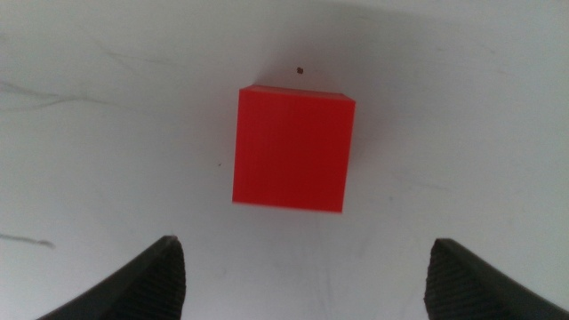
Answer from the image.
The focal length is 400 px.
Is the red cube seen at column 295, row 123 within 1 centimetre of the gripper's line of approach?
No

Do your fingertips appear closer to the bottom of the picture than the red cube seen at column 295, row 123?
Yes

